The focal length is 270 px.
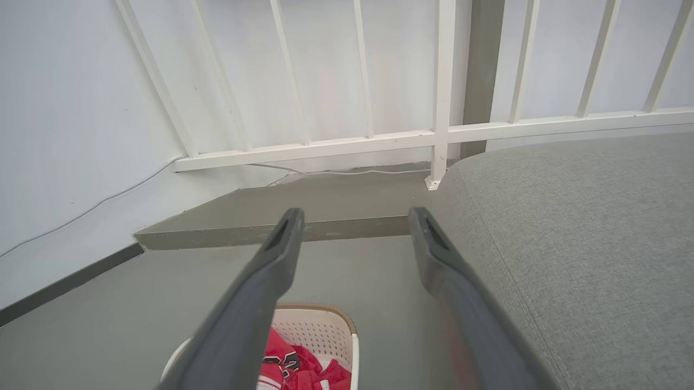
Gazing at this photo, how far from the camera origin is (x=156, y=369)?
54.7cm

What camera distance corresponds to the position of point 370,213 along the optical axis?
2.563ft

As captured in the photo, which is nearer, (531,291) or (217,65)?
(531,291)

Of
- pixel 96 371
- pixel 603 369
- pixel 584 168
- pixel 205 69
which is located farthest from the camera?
pixel 205 69

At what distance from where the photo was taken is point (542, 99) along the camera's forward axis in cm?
80.5

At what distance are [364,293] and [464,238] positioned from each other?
0.349m

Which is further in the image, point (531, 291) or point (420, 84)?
point (420, 84)

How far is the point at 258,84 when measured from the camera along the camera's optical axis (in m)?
0.956

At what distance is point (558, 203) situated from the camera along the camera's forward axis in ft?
0.995

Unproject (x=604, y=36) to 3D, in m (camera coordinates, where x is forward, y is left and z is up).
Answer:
(0.606, -0.617, 0.381)

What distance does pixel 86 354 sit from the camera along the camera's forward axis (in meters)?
0.592

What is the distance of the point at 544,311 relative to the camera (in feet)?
0.734

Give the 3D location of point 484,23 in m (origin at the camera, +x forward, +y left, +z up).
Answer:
(0.778, -0.408, 0.511)

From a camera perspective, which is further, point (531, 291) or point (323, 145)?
point (323, 145)

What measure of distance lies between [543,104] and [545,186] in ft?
2.150

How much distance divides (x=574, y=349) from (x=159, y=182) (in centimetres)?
104.7

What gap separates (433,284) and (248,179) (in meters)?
1.062

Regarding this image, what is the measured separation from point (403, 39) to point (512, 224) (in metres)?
0.766

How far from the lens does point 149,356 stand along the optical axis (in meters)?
0.574

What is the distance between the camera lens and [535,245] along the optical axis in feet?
0.895

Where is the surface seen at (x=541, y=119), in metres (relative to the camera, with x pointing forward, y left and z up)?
(0.728, -0.540, 0.207)

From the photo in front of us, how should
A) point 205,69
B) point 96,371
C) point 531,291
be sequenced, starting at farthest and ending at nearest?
point 205,69
point 96,371
point 531,291

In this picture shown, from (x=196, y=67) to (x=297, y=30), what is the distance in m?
0.342
